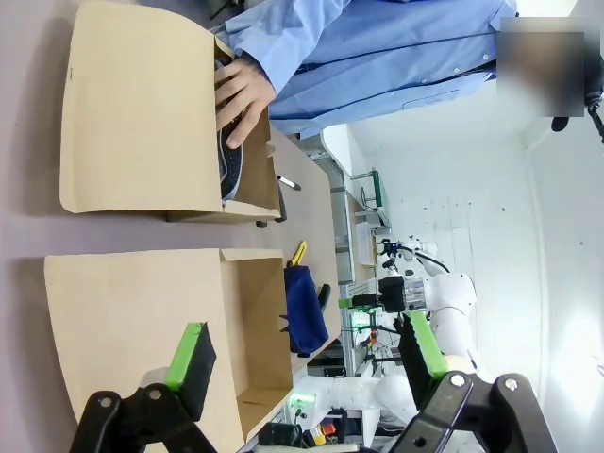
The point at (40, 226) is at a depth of 23.8 centimetres.
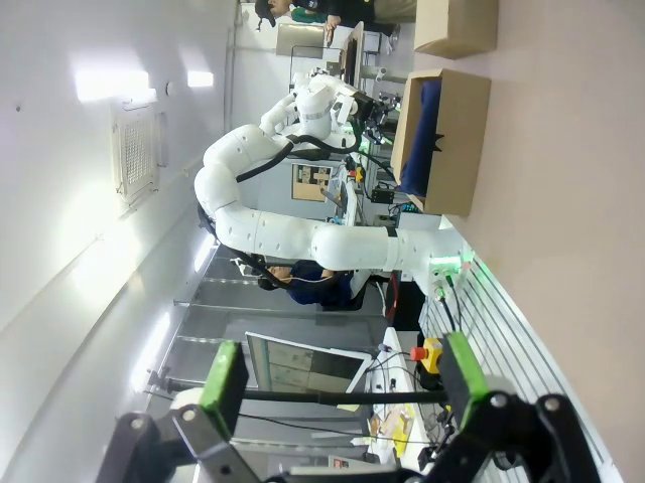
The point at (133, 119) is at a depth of 256.8 centimetres.
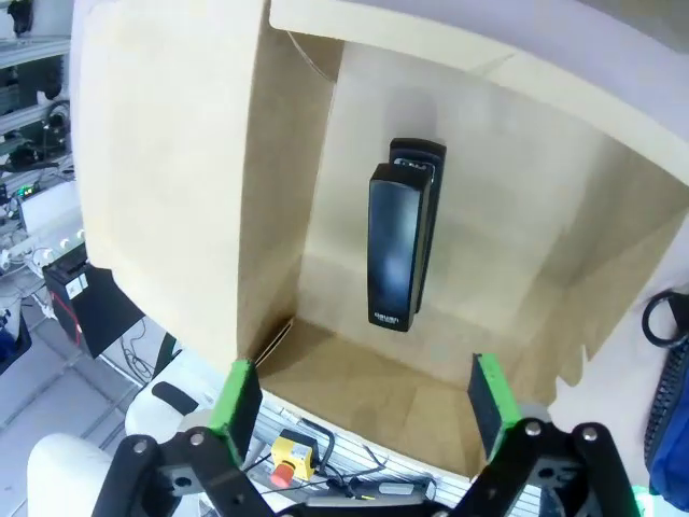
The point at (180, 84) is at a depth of 17.2 centimetres.
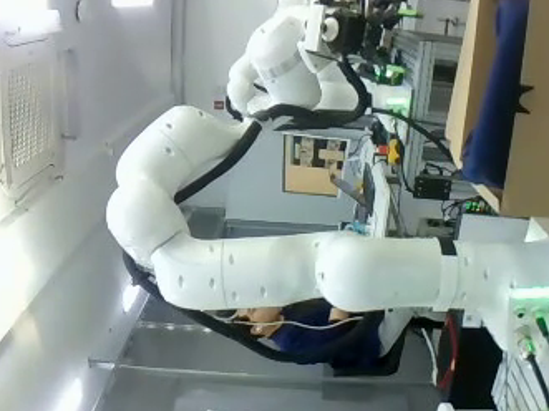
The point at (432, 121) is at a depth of 230.9 centimetres.
